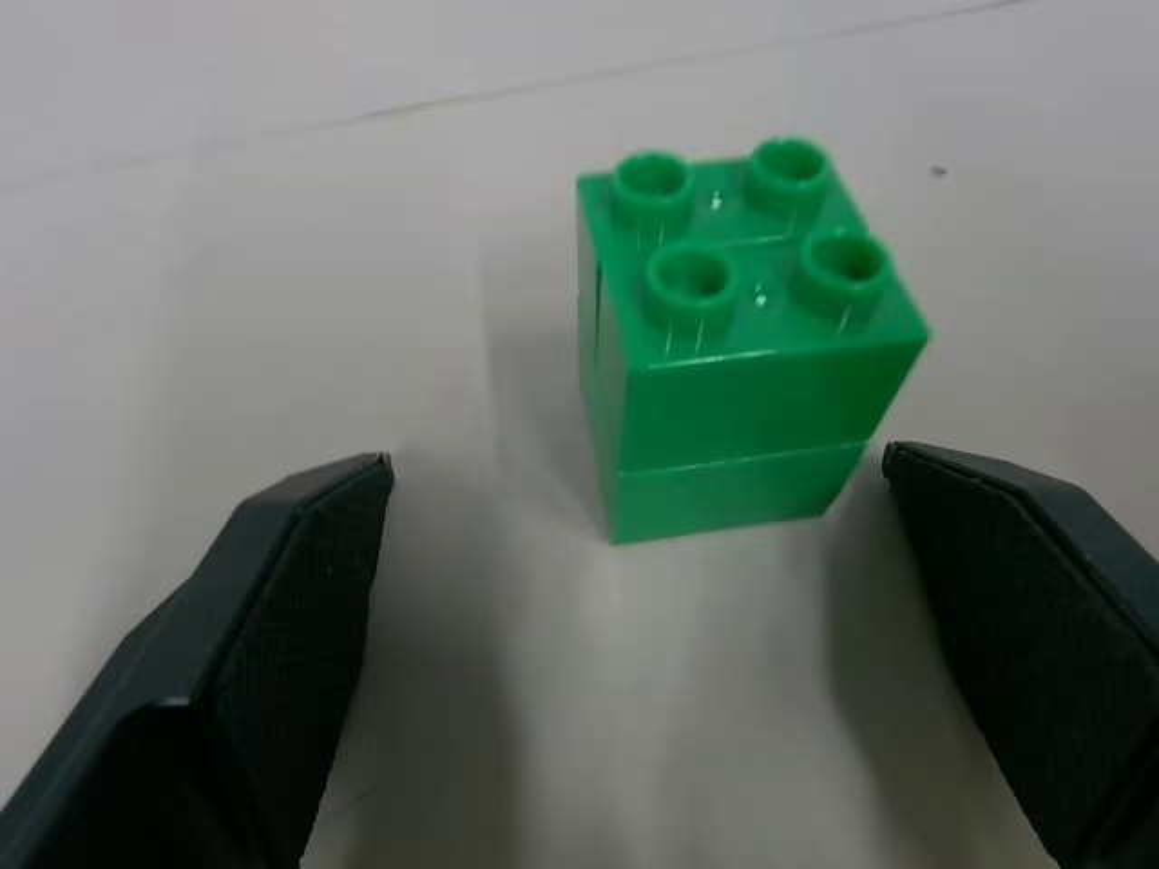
Guess how far the green cube is from the lens. Report lengths in inches. Number only. 2.8
I'm about to grab the green cube. How wide is it in inches? Number only. 1.5
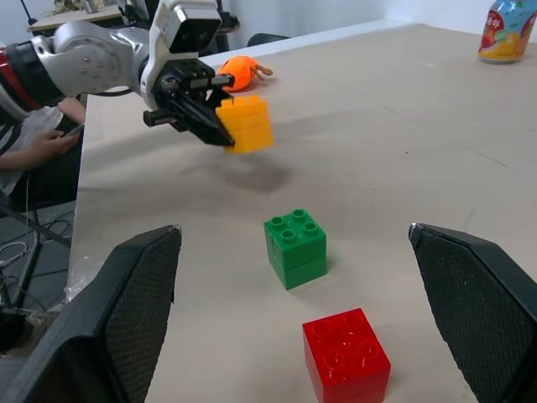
Guess how far the red cube seen at (x=347, y=364) is from the lens. Report lengths in inches. Number only. 5.3
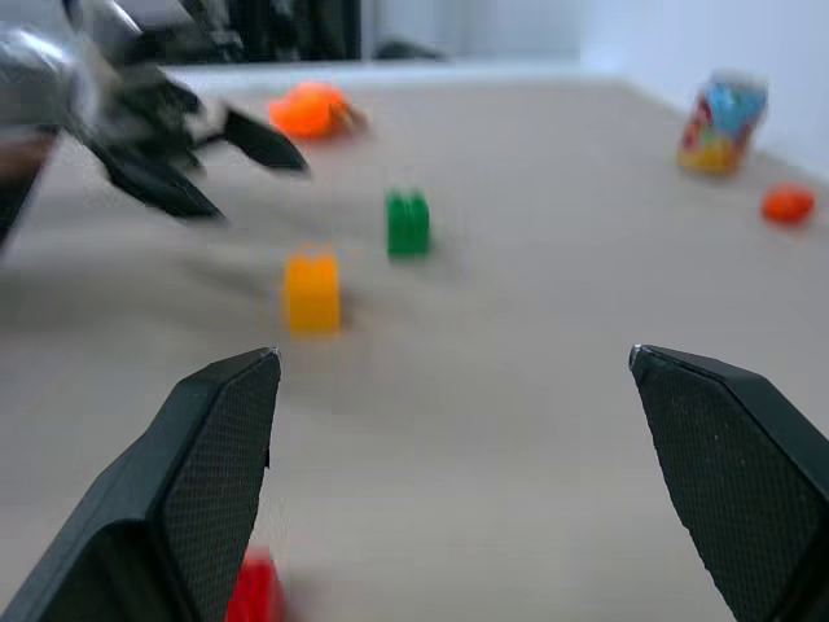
Guess how far the green cube seen at (x=407, y=213) is from the lens. Report lengths in inches. Number only. 13.9
